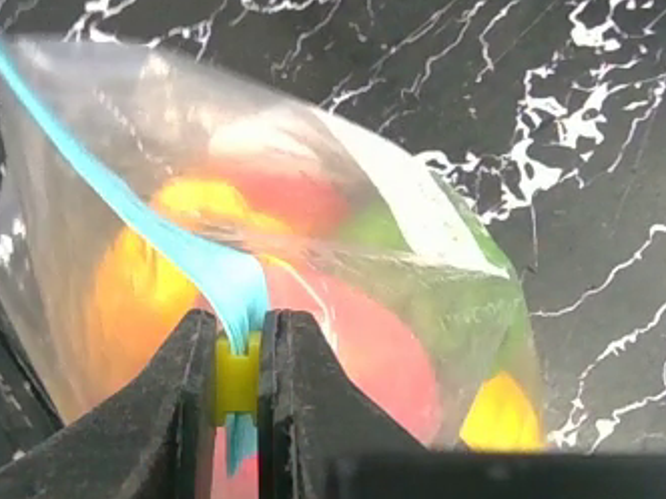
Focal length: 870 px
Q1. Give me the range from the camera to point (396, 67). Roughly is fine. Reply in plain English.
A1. The scene depth at point (396, 67) is 458 mm.

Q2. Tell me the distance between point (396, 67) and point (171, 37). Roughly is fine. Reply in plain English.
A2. The distance of point (396, 67) from point (171, 37) is about 126 mm.

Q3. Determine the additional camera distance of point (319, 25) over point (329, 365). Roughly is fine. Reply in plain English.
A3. Subtracting the depth of point (329, 365) from that of point (319, 25) gives 353 mm.

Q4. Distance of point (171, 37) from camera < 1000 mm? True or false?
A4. true

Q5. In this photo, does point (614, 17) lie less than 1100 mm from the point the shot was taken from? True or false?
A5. true

